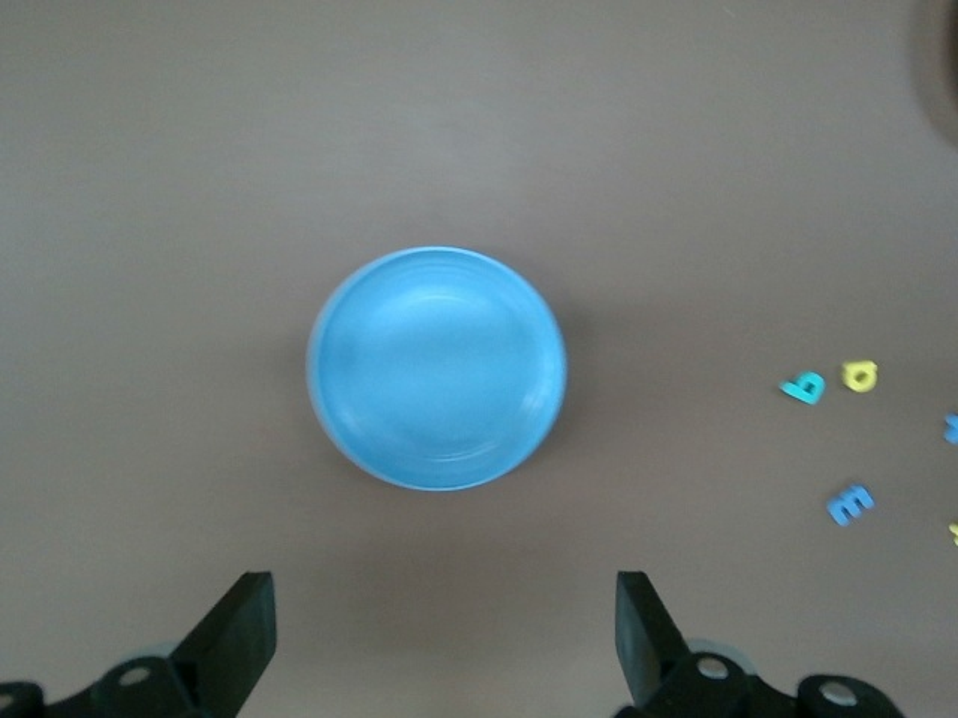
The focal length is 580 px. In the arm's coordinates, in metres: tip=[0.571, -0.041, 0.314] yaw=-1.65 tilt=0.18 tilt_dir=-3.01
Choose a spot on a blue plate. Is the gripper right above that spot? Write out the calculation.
Blue plate: pixel (437, 352)
Going straight down, the gripper lands at: (455, 342)
Offset right in the picture ≈ -0.014 m
Offset up in the picture ≈ -0.007 m
Picture right, in the arm's axes = (cos(yaw), sin(yaw)) = (cos(-1.65), sin(-1.65)) = (-0.079, -0.997)
Picture up, in the arm's axes = (-sin(yaw), cos(yaw)) = (0.997, -0.079)
Move = offset right × picture right + offset up × picture up = -0.014 × (-0.079, -0.997) + (-0.007) × (0.997, -0.079) = (-0.006, 0.015) m
New position = tip + move = (0.571, -0.041) + (-0.006, 0.015) = (0.565, -0.026) m
Distance to move = √((-0.006)² + 0.015²) = 0.016 m
Lined up (within 0.02 m)? 0.016 < 0.02, so yes
